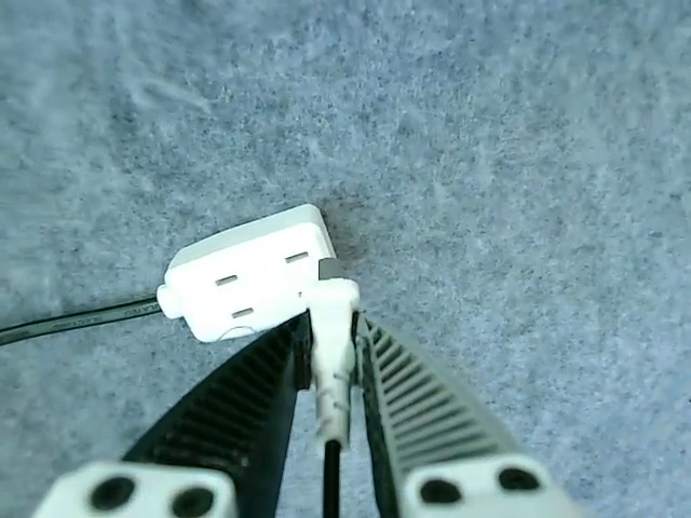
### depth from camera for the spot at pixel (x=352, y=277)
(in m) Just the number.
0.170

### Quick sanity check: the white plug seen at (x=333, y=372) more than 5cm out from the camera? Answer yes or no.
yes

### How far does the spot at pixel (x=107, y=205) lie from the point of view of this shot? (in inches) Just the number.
5.9

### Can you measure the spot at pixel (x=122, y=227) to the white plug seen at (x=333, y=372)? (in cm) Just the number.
8.5

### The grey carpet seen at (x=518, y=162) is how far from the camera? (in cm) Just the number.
15.6

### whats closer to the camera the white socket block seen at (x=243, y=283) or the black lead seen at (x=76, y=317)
white socket block

